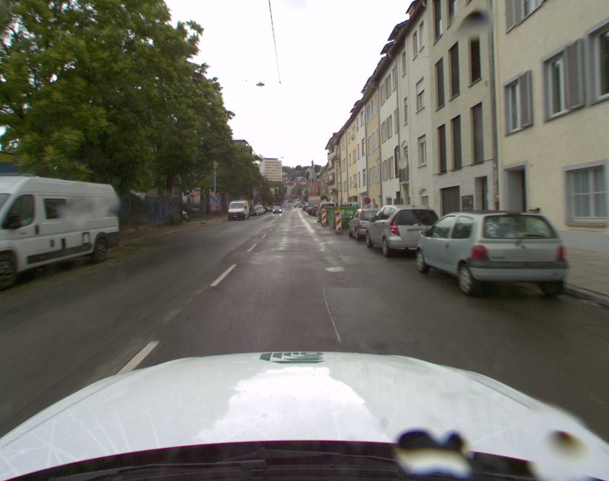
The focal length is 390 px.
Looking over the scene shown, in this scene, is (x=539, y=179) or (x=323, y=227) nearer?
(x=539, y=179)

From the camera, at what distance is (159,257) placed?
12314mm

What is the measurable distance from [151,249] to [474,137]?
45.1ft

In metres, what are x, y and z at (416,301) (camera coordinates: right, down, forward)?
(1.82, 0.96, 6.57)

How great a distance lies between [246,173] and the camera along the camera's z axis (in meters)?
64.2

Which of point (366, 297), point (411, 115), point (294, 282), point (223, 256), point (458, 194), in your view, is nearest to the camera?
point (366, 297)

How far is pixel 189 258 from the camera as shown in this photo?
11.9 meters

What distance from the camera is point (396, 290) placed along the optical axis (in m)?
7.33

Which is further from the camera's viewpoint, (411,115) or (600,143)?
(411,115)

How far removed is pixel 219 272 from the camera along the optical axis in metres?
9.08

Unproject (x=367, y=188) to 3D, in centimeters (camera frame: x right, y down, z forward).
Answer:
(663, -565, 4184)

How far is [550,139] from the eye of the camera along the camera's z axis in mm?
11640

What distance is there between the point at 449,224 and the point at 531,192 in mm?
6943

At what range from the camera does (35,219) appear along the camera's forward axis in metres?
8.68

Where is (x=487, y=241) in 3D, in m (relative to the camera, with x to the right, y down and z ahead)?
(2.95, 0.00, 6.48)

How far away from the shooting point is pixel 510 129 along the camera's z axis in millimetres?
13841

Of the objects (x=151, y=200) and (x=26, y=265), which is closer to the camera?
(x=26, y=265)

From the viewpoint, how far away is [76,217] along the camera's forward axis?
34.1 ft

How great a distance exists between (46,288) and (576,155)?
43.8ft

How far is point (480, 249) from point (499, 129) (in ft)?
31.9

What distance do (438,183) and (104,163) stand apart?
17.3 m

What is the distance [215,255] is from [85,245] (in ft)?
12.2

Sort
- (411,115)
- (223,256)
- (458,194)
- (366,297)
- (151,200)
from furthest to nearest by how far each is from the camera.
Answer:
(151,200) → (411,115) → (458,194) → (223,256) → (366,297)
